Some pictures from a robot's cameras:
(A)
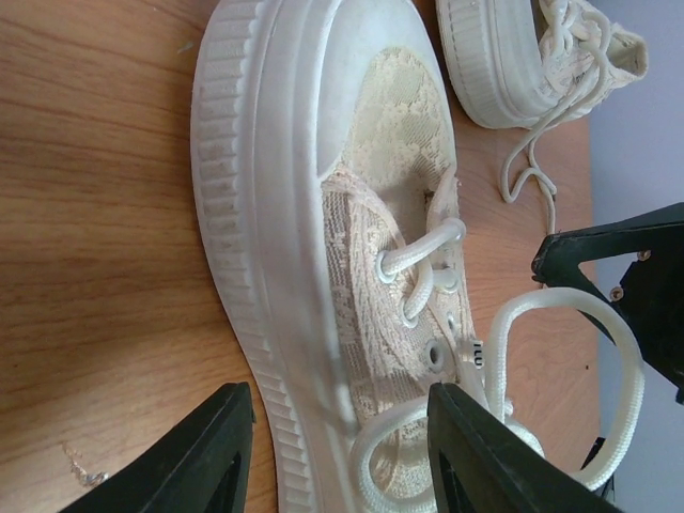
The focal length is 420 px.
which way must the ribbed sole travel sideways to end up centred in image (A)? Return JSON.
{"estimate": "right"}

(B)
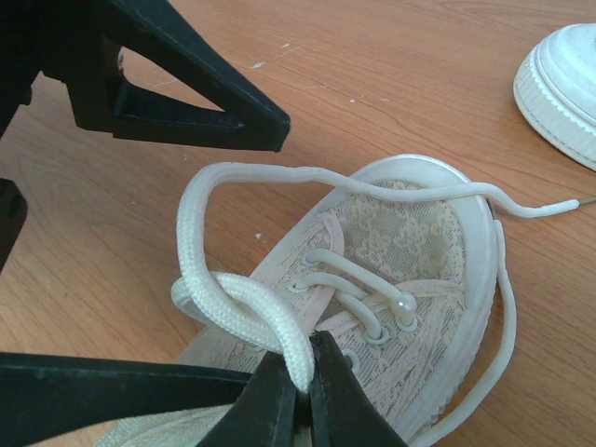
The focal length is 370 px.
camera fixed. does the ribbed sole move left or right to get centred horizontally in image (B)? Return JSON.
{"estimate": "left"}

